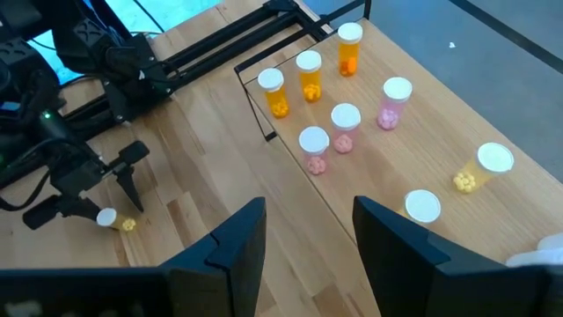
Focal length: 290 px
(1) If a robot used the yellow bottle near <310, 61>'s position as its estimate of where the pink medicine bottle near <398, 86> is, which way would that estimate be off in the image, right or left?
Solution: left
(2) If a sheet slid horizontally across the camera's lens and covered the pink medicine bottle near <398, 86> before the yellow bottle near <310, 61>, which side did it come in from, right or left?
Solution: right
(3) Rotating the picture 90 degrees counterclockwise, which would sit farther left, the pink medicine bottle near <398, 86> or the white cap near <313, 136>?
Solution: the pink medicine bottle
